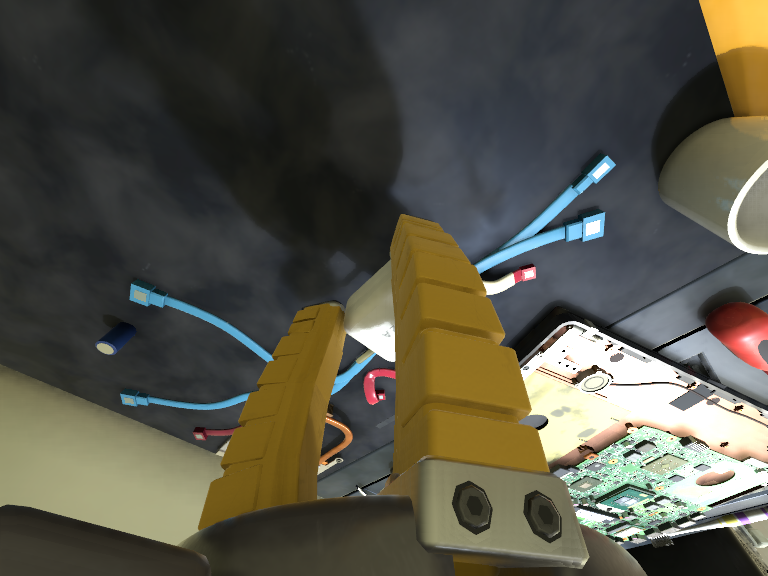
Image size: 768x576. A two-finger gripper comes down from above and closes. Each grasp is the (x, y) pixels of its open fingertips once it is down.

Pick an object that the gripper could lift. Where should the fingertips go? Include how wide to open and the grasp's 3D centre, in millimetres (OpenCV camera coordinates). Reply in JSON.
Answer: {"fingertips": [[354, 392], [391, 381]], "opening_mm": 34, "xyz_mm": [-10, 81, 245]}

